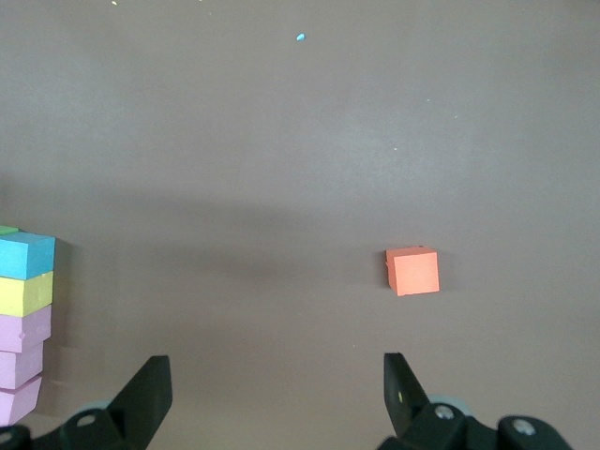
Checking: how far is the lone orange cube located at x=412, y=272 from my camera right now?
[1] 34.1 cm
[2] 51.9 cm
2
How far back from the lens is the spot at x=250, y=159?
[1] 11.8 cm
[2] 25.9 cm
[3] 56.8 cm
3
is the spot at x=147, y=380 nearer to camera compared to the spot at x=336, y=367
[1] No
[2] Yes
2
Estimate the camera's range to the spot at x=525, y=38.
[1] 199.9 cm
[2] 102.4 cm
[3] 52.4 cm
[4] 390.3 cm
3
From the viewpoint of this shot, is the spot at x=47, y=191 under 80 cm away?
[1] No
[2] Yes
2
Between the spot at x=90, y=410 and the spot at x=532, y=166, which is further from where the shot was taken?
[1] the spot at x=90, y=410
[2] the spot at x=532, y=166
2
